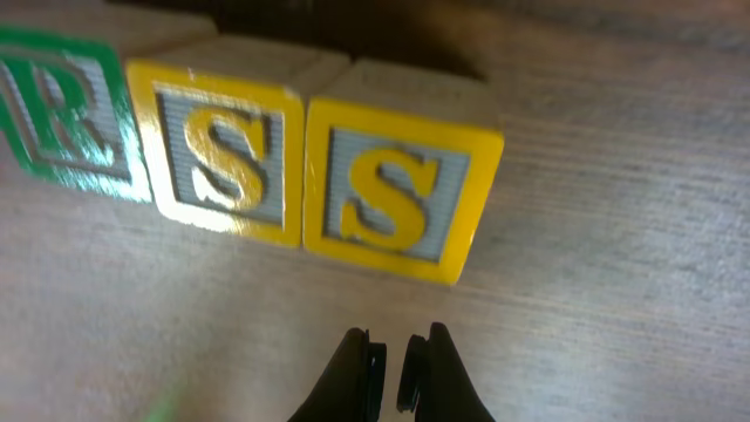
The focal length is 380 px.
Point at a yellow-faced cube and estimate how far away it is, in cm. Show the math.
Pixel: (404, 145)
Endpoints: (306, 148), (488, 188)
Apparent size = sqrt((488 - 306)**2 + (188 - 148)**2) = 186 px
True size ~ 2.9 cm
Distance = focal length * true size / apparent size = 380 * 2.9 / 186 = 5.9 cm
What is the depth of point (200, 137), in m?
0.06
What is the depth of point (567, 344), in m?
0.11
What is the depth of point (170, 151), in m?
0.07
